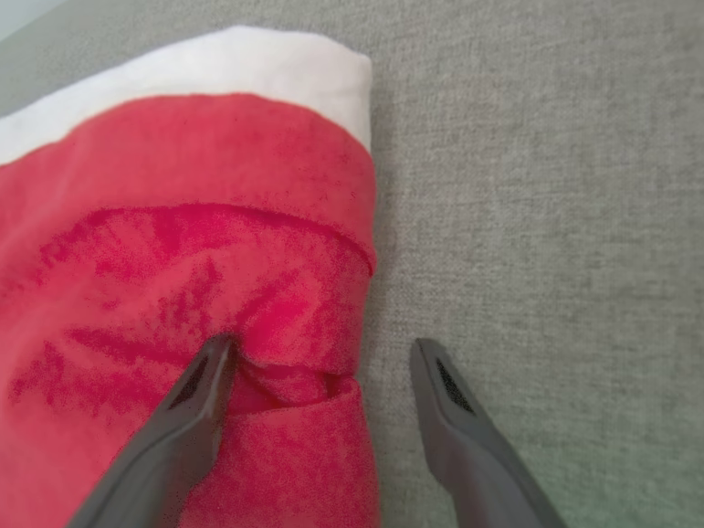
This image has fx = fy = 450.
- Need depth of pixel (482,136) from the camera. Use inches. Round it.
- Approx. 4 inches
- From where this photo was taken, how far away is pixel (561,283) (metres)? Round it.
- Approx. 0.09 metres
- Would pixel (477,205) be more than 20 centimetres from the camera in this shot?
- No
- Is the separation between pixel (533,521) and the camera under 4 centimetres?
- No
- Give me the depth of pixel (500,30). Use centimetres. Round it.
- Approx. 12 centimetres
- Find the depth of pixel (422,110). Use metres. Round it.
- Approx. 0.13 metres
